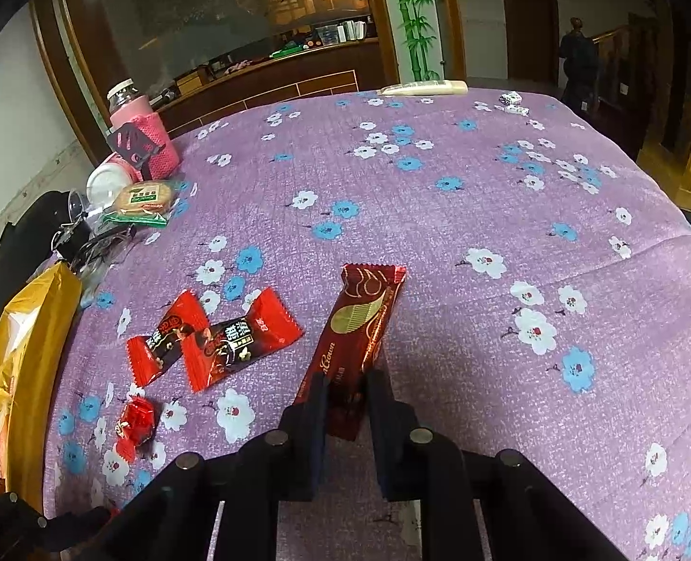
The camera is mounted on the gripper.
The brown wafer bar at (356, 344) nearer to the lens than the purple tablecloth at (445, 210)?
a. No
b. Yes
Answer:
b.
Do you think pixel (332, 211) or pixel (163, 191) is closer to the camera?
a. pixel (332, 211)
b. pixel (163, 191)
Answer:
a.
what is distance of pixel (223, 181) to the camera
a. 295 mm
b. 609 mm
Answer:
a.
